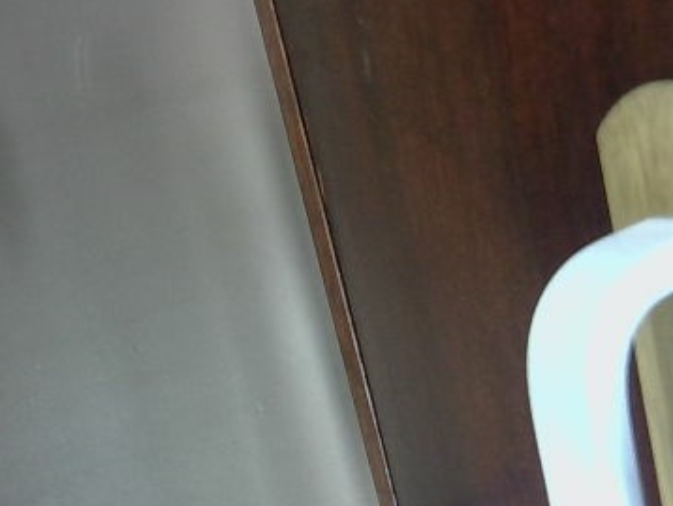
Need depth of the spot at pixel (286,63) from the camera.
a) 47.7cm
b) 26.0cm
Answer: b
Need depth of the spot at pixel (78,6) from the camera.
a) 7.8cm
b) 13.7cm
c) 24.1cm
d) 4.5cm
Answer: c
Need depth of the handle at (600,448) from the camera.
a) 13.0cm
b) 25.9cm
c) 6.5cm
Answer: a
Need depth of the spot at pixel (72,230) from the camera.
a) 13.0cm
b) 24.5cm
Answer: b
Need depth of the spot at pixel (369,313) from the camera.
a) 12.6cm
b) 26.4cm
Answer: b
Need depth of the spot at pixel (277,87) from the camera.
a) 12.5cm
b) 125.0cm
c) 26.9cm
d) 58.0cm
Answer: c
